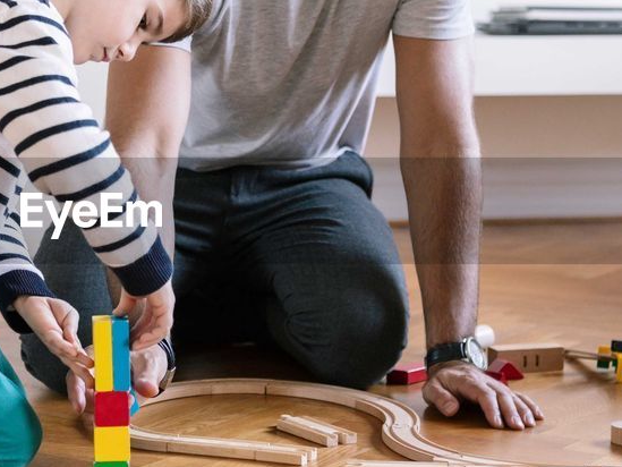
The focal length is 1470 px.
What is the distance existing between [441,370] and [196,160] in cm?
44

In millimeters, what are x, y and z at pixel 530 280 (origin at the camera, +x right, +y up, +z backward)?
(399, -85, -2714)

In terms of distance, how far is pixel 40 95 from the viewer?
1336 millimetres

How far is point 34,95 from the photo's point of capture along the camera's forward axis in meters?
1.34

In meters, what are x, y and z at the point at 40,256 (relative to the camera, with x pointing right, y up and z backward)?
(-0.36, -0.03, -1.91)

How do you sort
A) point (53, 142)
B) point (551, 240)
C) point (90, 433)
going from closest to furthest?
1. point (53, 142)
2. point (90, 433)
3. point (551, 240)

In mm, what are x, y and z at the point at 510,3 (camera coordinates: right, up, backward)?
(457, 528, -3408)

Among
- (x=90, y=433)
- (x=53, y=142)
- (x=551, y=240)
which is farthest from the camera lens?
(x=551, y=240)

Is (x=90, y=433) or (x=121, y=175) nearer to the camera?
(x=121, y=175)

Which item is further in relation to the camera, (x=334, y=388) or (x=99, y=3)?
(x=334, y=388)

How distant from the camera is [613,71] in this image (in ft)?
10.5

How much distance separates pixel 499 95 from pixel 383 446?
5.93 ft

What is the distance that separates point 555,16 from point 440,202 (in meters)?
1.46

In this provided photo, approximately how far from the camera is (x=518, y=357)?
6.68ft

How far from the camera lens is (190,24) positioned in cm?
155

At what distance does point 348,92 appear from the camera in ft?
6.43

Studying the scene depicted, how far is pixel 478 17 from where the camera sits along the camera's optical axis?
11.1ft

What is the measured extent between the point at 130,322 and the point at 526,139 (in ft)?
6.51

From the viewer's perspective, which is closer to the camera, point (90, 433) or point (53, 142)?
point (53, 142)

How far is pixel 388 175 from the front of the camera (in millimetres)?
3435

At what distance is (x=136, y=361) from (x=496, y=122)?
1.95 metres

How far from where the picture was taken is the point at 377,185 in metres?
3.43

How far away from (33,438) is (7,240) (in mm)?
231
